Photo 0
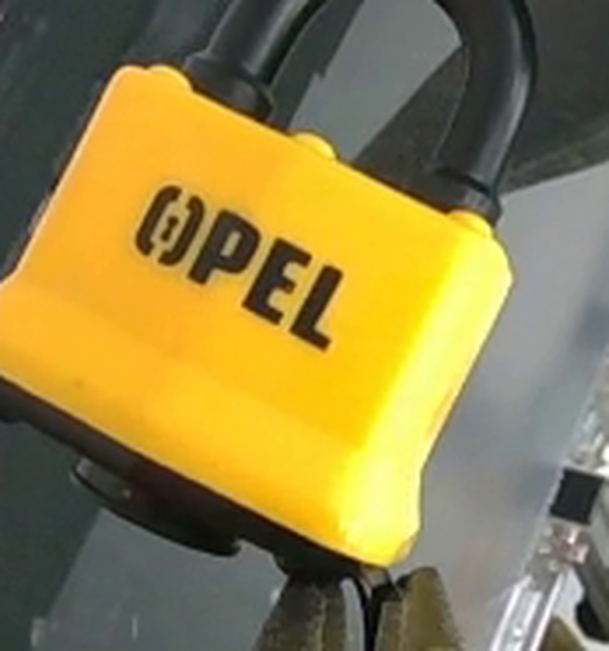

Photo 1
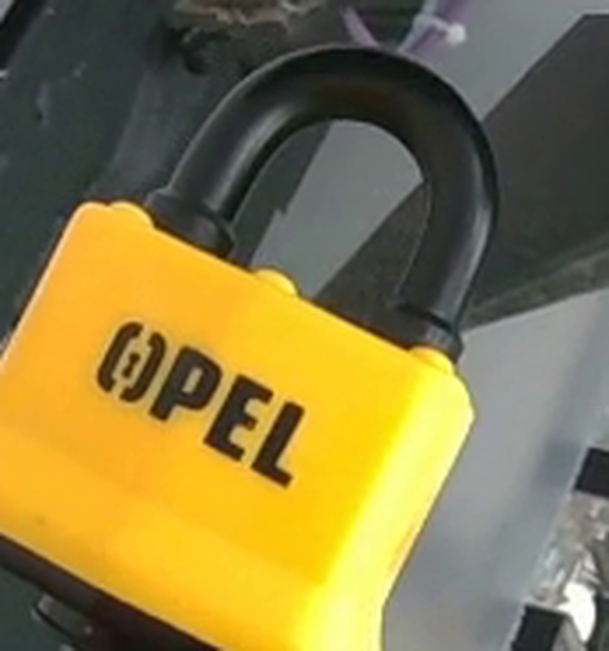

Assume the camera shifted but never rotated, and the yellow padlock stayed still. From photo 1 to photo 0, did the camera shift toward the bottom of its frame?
yes
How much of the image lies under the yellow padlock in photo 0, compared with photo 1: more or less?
more
